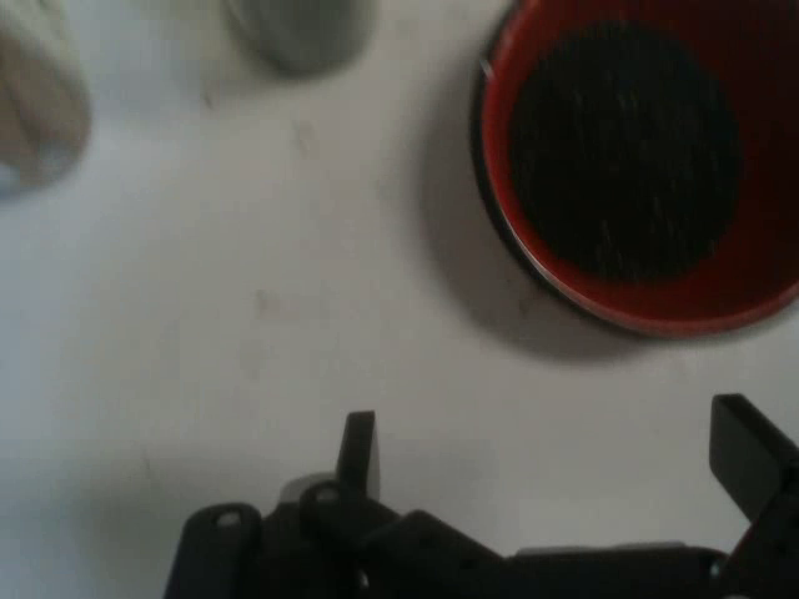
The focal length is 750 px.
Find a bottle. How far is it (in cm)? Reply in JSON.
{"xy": [308, 36], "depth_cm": 29.8}
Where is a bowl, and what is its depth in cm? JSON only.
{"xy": [744, 40], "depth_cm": 30.1}
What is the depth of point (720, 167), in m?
0.309
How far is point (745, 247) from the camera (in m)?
0.298
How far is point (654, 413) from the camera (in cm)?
33.5
